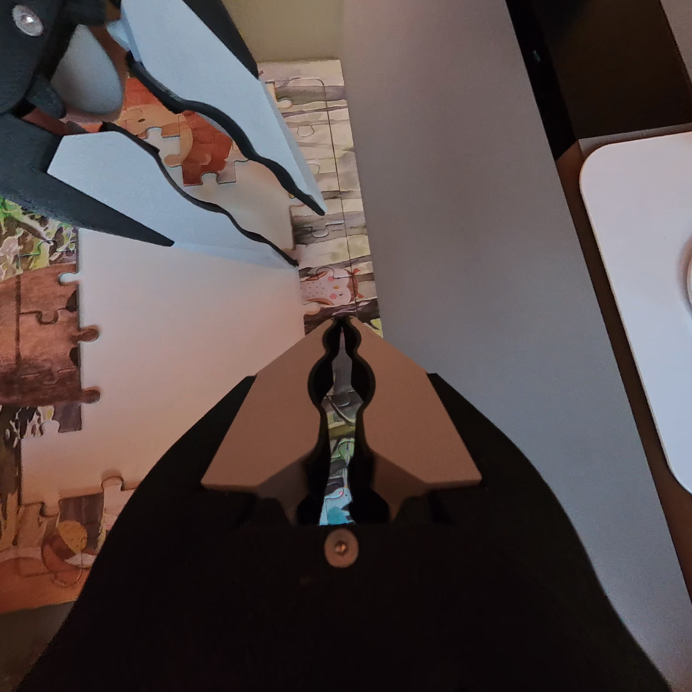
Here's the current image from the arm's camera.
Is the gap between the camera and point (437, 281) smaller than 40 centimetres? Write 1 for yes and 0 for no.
1
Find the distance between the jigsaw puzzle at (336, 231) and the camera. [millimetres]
The camera is 177 millimetres from the jigsaw puzzle at (336, 231).
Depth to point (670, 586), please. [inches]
Roughly 6.3 inches from the viewpoint.
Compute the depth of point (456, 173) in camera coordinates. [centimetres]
That's 18.7 centimetres.
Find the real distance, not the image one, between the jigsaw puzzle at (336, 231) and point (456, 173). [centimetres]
roughly 8.7 centimetres
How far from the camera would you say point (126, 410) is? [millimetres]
158 millimetres or so.
